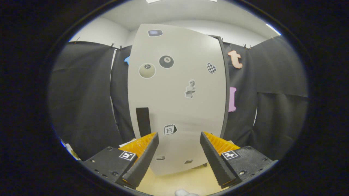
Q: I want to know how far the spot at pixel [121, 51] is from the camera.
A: 79.6 centimeters
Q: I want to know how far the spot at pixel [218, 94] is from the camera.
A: 33.1 centimeters
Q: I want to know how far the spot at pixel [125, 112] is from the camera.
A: 85.1 centimeters
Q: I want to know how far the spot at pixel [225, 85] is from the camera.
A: 34.0 centimeters
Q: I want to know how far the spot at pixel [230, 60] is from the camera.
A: 80.4 centimeters
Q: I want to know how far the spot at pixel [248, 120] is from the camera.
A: 83.8 centimeters
